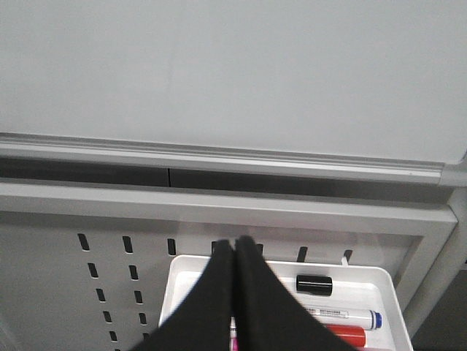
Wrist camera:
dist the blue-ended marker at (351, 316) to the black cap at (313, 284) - 1.7 inches.
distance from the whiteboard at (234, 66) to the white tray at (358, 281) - 9.3 inches.
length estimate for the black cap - 1.3 inches.
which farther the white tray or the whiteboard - The white tray.
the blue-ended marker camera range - 12.0 inches.
